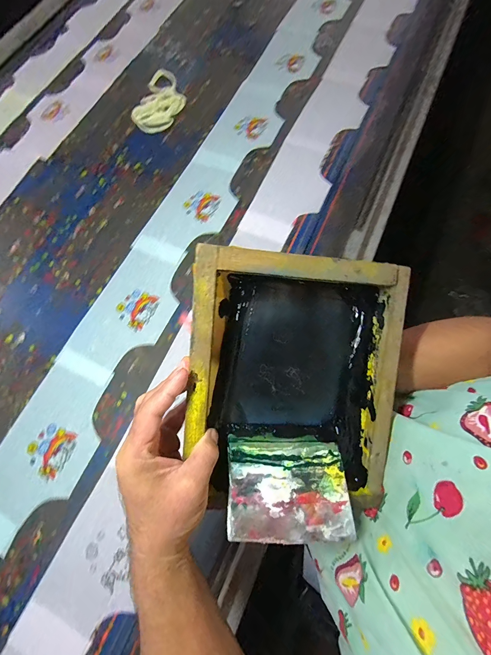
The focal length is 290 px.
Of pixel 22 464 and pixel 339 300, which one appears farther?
pixel 22 464

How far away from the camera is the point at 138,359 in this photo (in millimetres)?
570

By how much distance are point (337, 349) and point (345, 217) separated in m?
0.446

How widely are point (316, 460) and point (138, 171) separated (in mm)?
759

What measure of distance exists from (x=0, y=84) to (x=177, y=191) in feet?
3.089

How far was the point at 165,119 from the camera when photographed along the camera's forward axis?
2.564 feet

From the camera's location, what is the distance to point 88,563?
45.7 cm

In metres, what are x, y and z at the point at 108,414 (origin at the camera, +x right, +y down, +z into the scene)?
(-0.255, 0.163, 0.546)

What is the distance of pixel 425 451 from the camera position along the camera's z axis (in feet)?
0.958

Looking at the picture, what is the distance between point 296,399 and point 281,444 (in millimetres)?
53

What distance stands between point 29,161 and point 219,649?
3.409ft

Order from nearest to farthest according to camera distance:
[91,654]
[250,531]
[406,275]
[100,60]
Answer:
[250,531], [406,275], [91,654], [100,60]

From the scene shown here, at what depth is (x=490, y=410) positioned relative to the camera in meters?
0.264

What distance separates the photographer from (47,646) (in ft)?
1.389

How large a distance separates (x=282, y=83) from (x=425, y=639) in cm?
107.7

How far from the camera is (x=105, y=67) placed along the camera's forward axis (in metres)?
0.904

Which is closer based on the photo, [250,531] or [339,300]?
[250,531]

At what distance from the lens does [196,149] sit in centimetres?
75.1

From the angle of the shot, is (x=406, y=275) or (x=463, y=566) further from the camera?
(x=406, y=275)

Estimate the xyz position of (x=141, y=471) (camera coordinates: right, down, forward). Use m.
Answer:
(-0.092, 0.126, 0.257)

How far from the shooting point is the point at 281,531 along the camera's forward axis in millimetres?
286

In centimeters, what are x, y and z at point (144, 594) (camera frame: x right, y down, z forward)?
(-8.7, 23.0, 25.2)

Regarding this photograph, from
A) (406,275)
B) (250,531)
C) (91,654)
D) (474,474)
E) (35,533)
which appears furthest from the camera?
(35,533)
